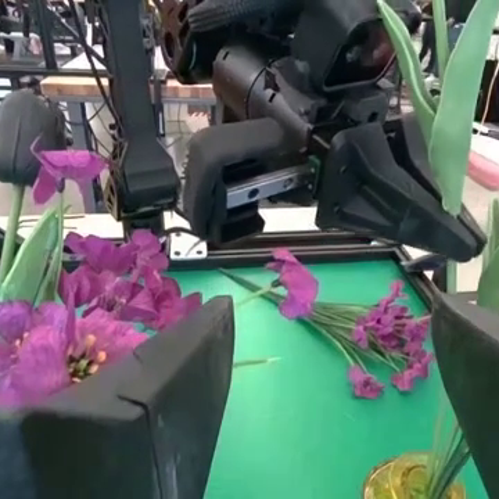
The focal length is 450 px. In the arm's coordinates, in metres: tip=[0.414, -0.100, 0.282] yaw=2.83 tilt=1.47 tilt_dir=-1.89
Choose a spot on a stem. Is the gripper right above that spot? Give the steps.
Stem: pixel (453, 96)
Where the gripper would land: below the picture
Gap right in the picture ≈ 0.055 m
Gap up in the picture ≈ 0.101 m
Picture right, in the arm's axes = (cos(yaw), sin(yaw)) = (cos(2.83), sin(2.83)) = (-0.952, 0.307)
Picture up, in the arm's axes = (-sin(yaw), cos(yaw)) = (-0.307, -0.952)
Move = gap right × picture right + gap up × picture up = 0.055 × (-0.952, 0.307) + 0.101 × (-0.307, -0.952) = (-0.083, -0.079) m
Goal = tip + move = (0.414, -0.100) + (-0.083, -0.079) = (0.331, -0.179) m
Distance to move = √((-0.083)² + (-0.079)²) = 0.115 m
Lined up (within 0.02 m)? 0.115 ≥ 0.02, so no
